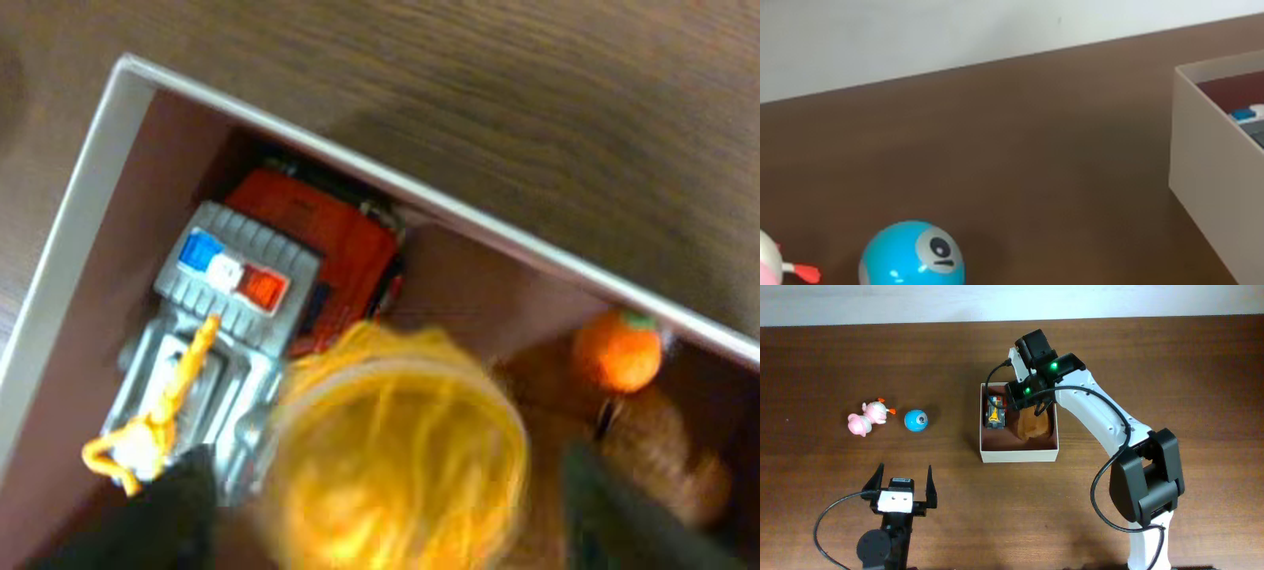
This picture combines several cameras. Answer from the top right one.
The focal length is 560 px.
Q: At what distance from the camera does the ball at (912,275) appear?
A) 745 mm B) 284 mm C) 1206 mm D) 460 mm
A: B) 284 mm
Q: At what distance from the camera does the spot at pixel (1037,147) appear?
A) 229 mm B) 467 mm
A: B) 467 mm
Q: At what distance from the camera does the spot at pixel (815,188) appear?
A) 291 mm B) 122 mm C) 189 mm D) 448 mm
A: D) 448 mm
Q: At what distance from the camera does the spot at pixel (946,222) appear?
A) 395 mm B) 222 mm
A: A) 395 mm
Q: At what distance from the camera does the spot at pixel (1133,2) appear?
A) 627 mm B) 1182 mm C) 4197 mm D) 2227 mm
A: A) 627 mm
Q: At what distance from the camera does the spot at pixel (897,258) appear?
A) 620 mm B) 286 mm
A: B) 286 mm
